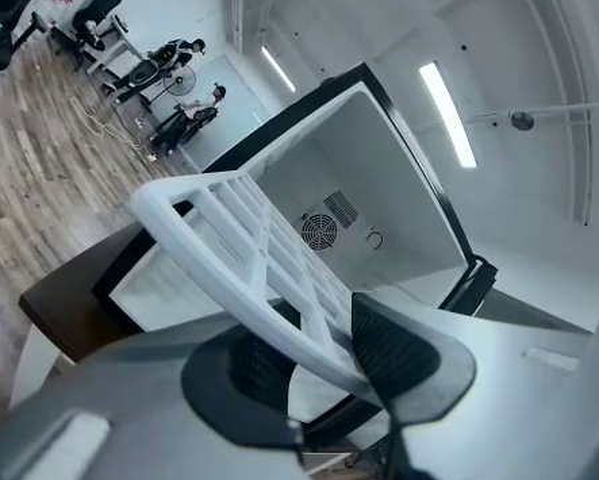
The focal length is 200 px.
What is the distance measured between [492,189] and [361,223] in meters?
2.864

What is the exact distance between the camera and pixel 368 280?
18.49 inches

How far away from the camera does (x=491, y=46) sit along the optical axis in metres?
0.842

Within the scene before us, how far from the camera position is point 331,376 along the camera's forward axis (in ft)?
0.243

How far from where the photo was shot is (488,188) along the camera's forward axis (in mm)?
1979

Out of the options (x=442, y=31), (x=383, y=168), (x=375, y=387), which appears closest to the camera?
(x=375, y=387)

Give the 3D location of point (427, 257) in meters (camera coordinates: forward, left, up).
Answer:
(0.378, -0.264, -0.045)

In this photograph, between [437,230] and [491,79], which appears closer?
[437,230]

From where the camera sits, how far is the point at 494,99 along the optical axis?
1220 mm

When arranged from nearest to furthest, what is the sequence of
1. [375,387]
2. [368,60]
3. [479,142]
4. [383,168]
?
[375,387], [383,168], [479,142], [368,60]

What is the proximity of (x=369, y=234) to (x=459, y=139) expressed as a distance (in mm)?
2017

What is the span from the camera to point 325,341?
8.0 centimetres

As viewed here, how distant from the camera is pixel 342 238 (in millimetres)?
455

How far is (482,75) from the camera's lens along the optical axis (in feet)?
3.736

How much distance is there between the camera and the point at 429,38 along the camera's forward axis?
1.259m

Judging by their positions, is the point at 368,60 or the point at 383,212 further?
the point at 368,60

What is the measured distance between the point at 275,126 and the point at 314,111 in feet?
0.157

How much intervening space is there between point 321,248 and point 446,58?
8.596 feet

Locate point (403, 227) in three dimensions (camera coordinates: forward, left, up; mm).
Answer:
(383, -212, 20)

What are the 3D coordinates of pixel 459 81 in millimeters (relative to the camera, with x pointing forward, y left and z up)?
(1401, -1755, 1702)

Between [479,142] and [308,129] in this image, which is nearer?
[308,129]

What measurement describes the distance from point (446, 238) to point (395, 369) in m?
0.308

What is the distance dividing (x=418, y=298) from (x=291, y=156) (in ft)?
1.212
